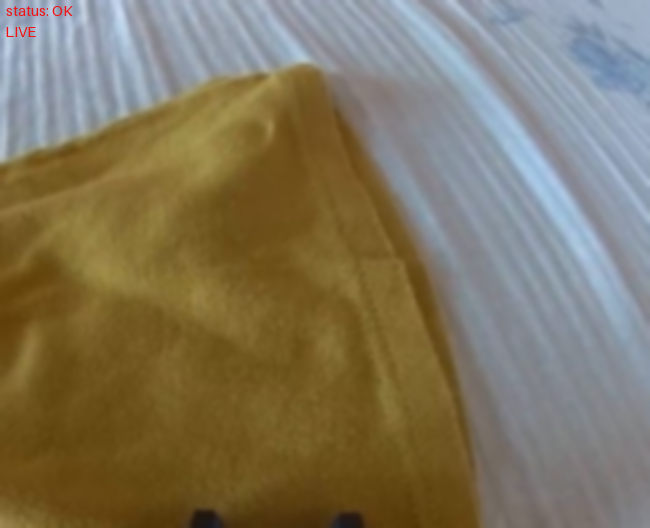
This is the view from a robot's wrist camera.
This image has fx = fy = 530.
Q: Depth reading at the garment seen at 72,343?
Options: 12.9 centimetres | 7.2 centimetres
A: 12.9 centimetres
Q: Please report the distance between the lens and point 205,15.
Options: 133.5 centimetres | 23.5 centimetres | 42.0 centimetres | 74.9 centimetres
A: 23.5 centimetres
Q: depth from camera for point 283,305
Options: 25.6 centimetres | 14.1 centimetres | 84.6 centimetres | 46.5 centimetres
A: 14.1 centimetres
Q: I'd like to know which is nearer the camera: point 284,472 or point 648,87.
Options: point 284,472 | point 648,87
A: point 284,472
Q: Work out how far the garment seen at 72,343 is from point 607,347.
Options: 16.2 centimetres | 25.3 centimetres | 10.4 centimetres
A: 16.2 centimetres
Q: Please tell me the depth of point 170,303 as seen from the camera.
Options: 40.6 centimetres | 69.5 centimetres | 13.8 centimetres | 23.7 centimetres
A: 13.8 centimetres
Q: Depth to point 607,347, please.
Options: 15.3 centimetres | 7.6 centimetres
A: 15.3 centimetres
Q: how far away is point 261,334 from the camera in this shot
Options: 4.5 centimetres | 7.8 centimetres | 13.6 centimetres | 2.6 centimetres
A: 13.6 centimetres
